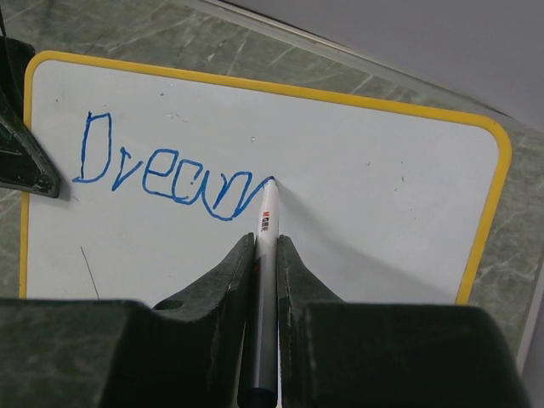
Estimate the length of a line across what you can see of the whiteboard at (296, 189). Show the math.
True span ≈ 26.4 cm
Endpoints: (62, 176), (497, 201)
Span in pixels = √((497 - 62)² + (201 - 176)²) = 436 px
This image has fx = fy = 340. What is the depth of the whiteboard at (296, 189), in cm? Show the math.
Distance from the camera = focal length × true span / span in pixels = 340 × 26.4 / 436 = 20.6 cm
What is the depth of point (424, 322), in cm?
3.3
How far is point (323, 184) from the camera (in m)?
0.185
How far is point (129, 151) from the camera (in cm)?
20.9
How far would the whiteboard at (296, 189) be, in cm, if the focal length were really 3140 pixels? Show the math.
Distance from the camera = focal length × true span / span in pixels = 3140 × 26.4 / 436 = 190.1 cm
